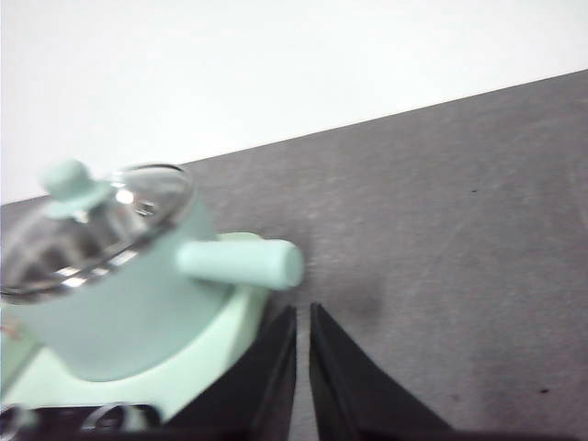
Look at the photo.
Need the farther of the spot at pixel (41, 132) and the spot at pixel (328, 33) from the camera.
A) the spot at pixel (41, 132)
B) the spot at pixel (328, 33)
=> A
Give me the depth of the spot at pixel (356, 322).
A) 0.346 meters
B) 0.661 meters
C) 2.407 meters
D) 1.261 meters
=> A
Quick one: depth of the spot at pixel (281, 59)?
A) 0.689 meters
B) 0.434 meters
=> A
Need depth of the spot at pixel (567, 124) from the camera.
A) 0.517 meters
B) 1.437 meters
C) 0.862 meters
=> A
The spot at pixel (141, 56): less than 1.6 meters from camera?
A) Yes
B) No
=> A
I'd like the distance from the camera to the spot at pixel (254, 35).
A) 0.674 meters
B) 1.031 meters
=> A
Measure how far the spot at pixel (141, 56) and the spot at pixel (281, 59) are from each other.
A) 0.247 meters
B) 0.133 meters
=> A
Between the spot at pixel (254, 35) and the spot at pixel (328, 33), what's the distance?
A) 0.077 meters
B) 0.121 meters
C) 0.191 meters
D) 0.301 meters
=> B
